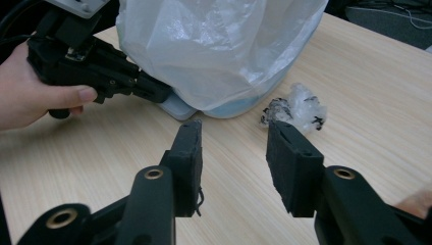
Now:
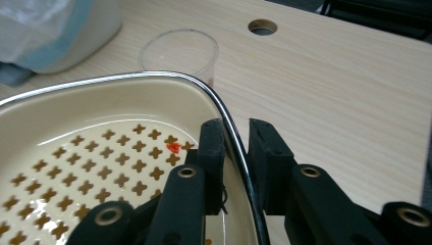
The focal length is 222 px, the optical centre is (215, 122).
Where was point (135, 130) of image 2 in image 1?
out of view
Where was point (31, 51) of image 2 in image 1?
[229, 103]
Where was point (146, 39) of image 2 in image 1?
[318, 93]
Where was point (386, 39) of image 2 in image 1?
out of view
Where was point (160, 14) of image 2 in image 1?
[326, 62]
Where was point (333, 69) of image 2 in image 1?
out of view
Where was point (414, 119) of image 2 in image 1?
out of view
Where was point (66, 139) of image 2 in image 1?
out of view
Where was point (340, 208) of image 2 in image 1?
on the gripper
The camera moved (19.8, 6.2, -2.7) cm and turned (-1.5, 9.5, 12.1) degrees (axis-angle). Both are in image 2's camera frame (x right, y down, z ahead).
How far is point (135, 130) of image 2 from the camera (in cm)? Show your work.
Same point in image 1: out of view, so can't triangulate
Depth ≈ 19.0 cm
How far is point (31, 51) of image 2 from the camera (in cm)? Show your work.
Same point in image 1: (229, 103)
Lens distortion: small
Without the rotation = (229, 103) rotated by (1.5, -9.5, -12.1) degrees = (187, 98)
Parallax in x = 187 - 31 = 156 px
Pixels from centre = 187 - 215 = -28 px
Depth = (focal length * move right - pixels from centre * move ahead) / parallax = (222 * 19.8 - (-28) * (-2.7)) / 156 = (4395.6 - 75.6) / 156 = 4320 / 156 = 27.7 cm
